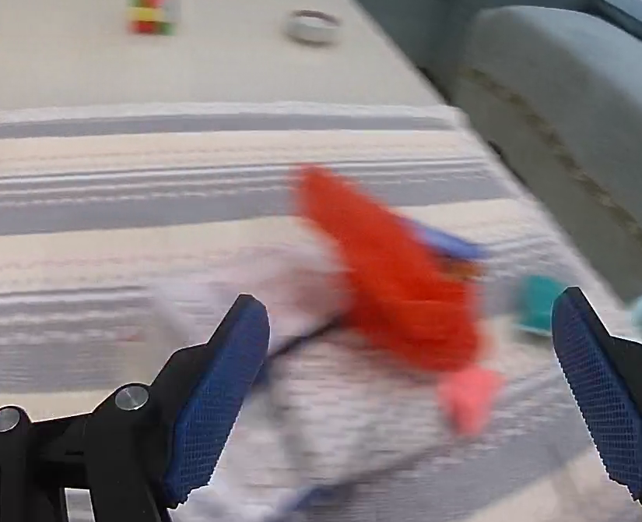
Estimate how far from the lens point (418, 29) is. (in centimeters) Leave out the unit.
128.1

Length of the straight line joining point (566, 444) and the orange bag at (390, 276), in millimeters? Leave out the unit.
186

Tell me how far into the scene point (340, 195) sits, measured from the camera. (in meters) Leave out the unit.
0.213

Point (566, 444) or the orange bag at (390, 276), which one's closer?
orange bag at (390, 276)

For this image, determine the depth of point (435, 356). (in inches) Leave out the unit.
9.0

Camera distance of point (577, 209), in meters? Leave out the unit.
0.926

